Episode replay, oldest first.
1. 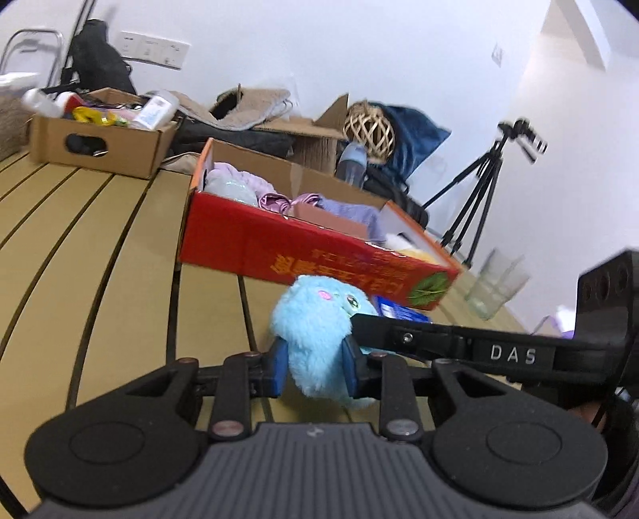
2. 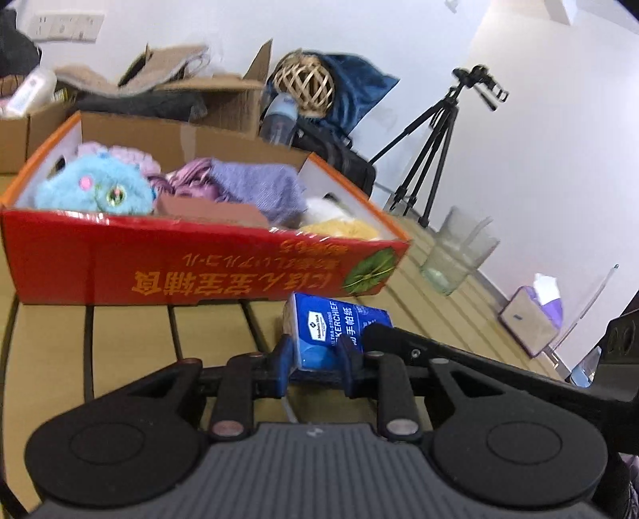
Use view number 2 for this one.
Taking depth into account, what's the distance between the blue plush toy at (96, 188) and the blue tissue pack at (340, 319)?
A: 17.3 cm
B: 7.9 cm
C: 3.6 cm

A: 17.3 cm

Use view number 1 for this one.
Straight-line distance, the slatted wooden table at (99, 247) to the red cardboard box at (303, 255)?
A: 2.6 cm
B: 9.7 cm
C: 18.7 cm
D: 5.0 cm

C: 18.7 cm

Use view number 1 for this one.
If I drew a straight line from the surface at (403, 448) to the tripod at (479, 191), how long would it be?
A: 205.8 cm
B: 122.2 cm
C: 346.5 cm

B: 122.2 cm

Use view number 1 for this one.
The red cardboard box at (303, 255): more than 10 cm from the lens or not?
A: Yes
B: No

A: Yes

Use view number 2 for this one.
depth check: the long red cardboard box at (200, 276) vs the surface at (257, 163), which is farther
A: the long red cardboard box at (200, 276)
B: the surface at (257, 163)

B: the surface at (257, 163)

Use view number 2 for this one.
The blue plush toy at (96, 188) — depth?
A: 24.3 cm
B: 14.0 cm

B: 14.0 cm

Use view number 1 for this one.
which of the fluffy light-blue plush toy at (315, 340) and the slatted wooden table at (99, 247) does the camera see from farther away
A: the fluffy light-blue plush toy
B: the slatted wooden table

B: the slatted wooden table

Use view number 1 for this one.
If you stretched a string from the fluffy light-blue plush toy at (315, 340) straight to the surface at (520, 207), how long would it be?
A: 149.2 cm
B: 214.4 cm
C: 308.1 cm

B: 214.4 cm

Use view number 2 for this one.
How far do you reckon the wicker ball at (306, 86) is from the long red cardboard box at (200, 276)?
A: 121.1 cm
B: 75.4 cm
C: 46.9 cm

B: 75.4 cm

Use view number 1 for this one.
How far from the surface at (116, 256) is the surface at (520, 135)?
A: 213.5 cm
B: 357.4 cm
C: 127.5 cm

C: 127.5 cm

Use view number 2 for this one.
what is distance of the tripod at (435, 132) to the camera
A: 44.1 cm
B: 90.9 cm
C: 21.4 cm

B: 90.9 cm

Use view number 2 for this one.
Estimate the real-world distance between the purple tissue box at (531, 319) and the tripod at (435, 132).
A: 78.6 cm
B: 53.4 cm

A: 78.6 cm

